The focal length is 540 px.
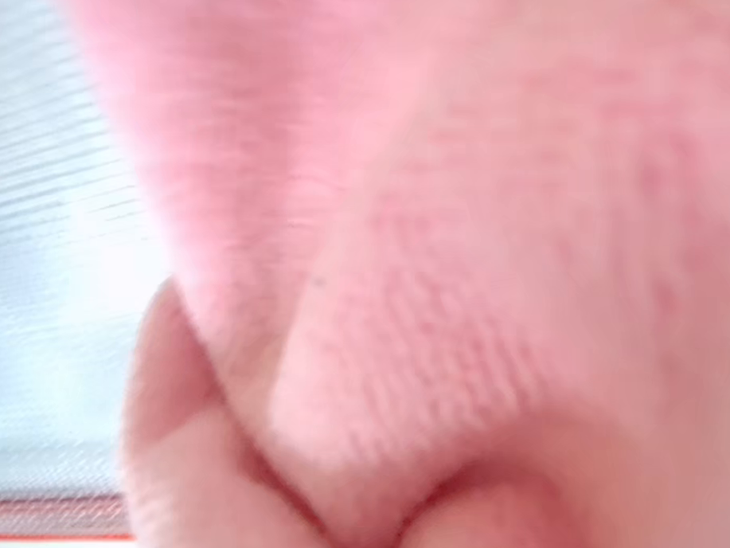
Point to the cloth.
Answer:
(560, 252)

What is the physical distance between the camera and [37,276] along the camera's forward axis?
130 millimetres

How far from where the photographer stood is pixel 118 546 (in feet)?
0.552

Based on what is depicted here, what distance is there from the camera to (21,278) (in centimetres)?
13.2

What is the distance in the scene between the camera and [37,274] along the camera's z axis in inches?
5.10

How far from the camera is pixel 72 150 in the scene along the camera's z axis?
0.114 meters

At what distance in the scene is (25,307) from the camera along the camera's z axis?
0.134 m

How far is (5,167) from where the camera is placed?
12.1cm

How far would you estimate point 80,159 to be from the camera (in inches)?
4.50
